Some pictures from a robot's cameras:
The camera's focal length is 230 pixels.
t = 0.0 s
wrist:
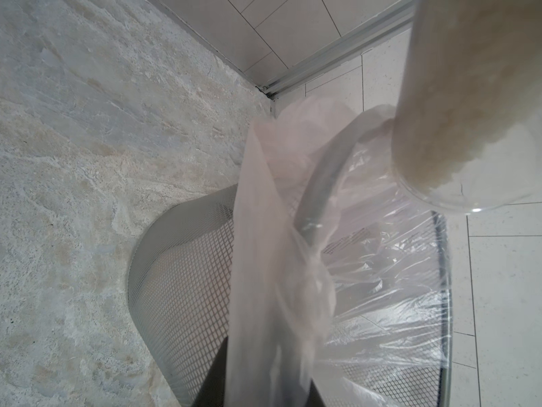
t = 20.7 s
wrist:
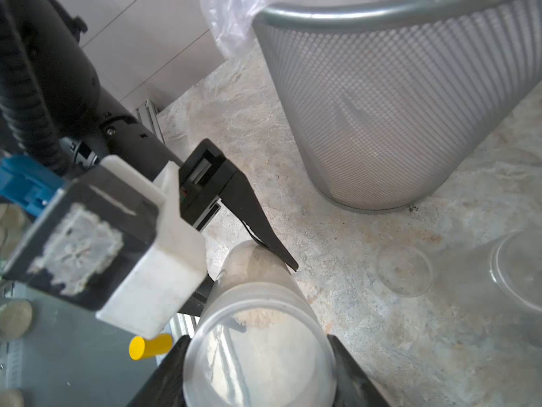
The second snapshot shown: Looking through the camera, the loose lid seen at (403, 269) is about 32 cm away.
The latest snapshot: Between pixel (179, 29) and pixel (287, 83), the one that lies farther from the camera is pixel (179, 29).
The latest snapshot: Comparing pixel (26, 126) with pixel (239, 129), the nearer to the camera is pixel (26, 126).
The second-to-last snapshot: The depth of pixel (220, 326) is 10 cm.
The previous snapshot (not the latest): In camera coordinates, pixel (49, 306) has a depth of 21 cm.
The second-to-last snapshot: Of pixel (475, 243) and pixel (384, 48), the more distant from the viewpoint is pixel (384, 48).
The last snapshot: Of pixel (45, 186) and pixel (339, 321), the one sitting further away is pixel (339, 321).
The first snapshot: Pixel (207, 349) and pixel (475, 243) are 36 cm apart.
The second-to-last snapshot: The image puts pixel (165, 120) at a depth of 34 cm.
